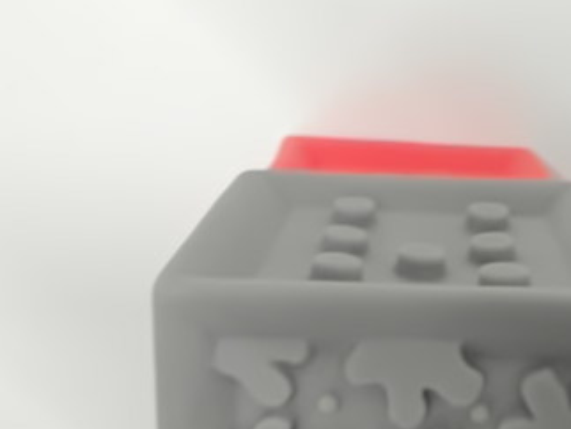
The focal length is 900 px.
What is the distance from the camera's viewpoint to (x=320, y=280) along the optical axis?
0.100 metres

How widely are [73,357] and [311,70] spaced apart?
86 millimetres

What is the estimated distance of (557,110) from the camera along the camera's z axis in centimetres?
18.6

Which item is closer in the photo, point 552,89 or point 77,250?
point 552,89

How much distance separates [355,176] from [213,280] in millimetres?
49

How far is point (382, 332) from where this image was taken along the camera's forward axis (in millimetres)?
92

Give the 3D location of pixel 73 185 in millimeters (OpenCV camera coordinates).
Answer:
(-46, -6, 205)

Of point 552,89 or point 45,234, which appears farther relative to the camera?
point 45,234

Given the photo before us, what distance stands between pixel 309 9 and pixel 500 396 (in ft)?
0.379

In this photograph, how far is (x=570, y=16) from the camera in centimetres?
18.2

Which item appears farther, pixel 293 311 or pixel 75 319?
pixel 75 319

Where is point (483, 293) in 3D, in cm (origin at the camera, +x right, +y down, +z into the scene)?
(2.0, 0.8, 9.1)

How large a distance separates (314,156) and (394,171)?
0.016 m

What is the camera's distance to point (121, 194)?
0.669 feet

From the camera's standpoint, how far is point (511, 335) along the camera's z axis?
91 mm

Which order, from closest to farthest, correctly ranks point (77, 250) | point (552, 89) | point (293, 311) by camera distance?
point (293, 311) → point (552, 89) → point (77, 250)

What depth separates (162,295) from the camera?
95 millimetres

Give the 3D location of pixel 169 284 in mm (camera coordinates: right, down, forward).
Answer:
(-12, 7, 95)

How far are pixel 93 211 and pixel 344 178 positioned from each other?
0.084m

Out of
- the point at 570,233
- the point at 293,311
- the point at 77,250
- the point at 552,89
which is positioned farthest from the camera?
the point at 77,250

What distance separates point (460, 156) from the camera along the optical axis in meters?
0.182

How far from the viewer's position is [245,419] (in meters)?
0.097
